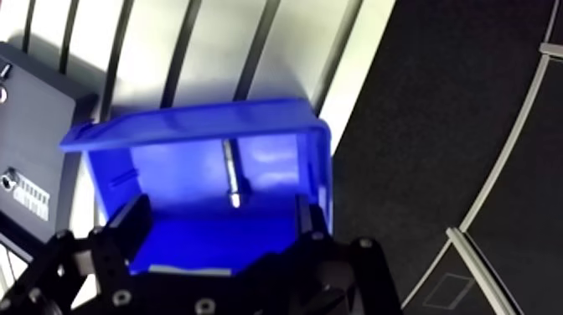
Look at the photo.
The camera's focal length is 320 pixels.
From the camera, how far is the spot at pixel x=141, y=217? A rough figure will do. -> Maybe 0.16 metres.
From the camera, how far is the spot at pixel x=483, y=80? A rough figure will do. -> Maybe 1.06 metres.
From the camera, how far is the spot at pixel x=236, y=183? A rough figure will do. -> Maybe 0.23 metres.
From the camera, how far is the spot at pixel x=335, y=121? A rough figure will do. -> Maybe 0.22 metres.
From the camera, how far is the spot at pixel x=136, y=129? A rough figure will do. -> Maybe 0.17 metres.
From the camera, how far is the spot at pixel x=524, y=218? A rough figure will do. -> Maybe 1.31 metres.
